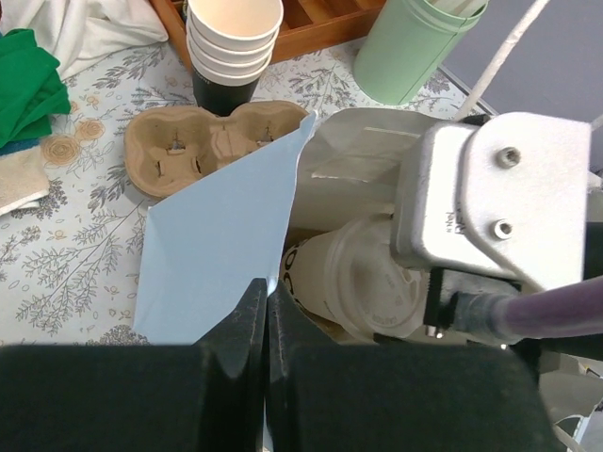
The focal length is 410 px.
> Give me the depth of the point at (382,308).
Looks like 10.6 inches.
> What's the distance to the point at (506,240) from the camera position?
The depth is 4.2 inches.
> How big is the depth gap between the point at (132,275) and the point at (166,370)?
Around 14.9 inches deeper.
> What's the camera's distance to the point at (372,101)?
About 23.2 inches.
> How far does the point at (93,217) lie from the point of view of this shot?
16.6 inches, roughly.
